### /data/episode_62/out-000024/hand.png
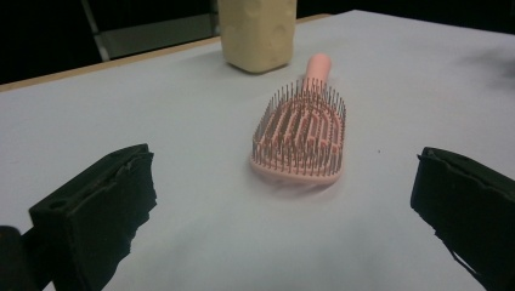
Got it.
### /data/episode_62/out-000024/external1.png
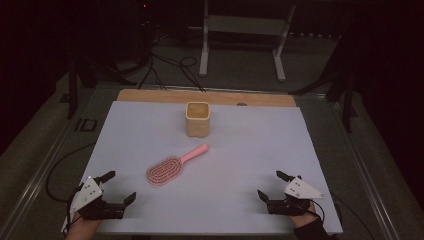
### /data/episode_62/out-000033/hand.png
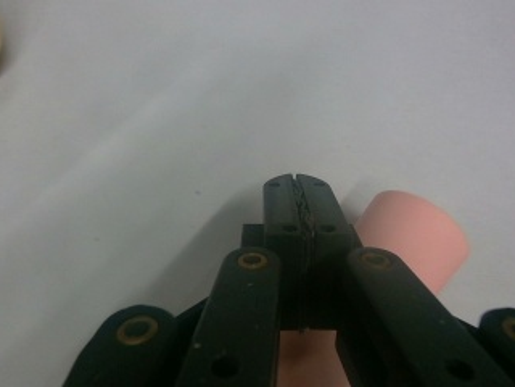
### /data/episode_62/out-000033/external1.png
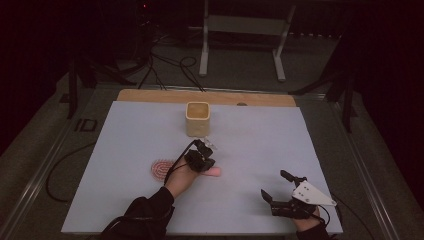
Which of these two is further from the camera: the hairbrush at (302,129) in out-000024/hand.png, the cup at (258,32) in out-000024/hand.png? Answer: the cup
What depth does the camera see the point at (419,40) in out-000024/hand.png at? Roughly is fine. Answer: 0.47 m
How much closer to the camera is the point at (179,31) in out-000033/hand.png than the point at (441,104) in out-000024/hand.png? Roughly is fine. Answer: 0.15 m
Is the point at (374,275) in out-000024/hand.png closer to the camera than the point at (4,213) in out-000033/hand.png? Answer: no
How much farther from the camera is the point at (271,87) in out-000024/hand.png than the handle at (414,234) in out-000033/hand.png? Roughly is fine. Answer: 0.24 m
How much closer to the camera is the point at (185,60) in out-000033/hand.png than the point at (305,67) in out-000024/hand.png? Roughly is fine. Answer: 0.24 m
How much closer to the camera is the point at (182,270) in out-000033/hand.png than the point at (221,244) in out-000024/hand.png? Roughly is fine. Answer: 0.05 m
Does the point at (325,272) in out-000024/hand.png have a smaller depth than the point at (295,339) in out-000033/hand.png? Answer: no
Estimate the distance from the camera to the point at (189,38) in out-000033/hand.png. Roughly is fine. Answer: 0.14 m
